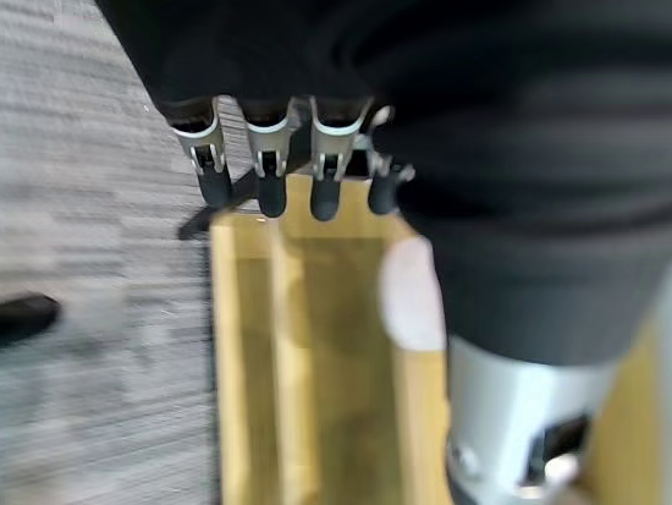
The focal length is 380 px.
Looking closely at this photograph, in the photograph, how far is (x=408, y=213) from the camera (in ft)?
0.253

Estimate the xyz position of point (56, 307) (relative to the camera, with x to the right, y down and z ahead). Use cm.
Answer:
(-40.1, 7.9, 52.8)

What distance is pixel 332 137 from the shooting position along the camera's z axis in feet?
0.462

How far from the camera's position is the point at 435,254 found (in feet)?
0.248

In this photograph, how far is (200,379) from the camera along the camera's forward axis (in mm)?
639

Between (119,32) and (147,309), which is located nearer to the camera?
(119,32)

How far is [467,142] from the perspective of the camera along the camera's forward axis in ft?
0.176

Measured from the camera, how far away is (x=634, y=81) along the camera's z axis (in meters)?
0.043

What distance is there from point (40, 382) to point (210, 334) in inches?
9.69

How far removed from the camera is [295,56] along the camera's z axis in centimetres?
6.4

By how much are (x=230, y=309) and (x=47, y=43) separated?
0.496 m

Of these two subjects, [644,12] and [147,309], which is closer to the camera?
[644,12]

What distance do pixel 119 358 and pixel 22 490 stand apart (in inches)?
7.99

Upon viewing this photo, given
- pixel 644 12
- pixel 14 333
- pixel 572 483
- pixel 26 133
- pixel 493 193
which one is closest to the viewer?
pixel 644 12

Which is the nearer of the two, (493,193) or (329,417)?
(493,193)

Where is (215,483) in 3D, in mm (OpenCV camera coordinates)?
(-208, 400, 627)

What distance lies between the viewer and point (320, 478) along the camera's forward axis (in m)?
0.422

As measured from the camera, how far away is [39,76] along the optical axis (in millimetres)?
568

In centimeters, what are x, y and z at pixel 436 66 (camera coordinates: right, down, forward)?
(1.3, -2.4, 5.2)

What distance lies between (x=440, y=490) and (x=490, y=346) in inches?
11.42

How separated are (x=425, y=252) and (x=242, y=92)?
25.5 cm

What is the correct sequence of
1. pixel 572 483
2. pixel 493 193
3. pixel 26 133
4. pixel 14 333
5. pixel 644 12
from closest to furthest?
pixel 644 12, pixel 493 193, pixel 572 483, pixel 14 333, pixel 26 133
